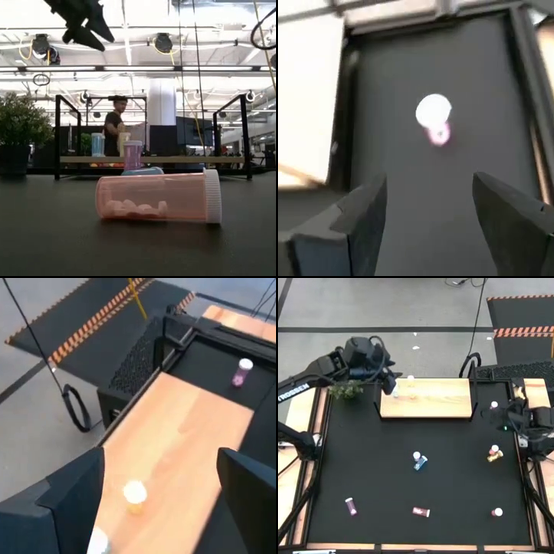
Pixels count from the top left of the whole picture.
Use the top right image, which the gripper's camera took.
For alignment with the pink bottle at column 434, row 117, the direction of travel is right.
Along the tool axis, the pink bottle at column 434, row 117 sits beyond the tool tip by 10.6cm.
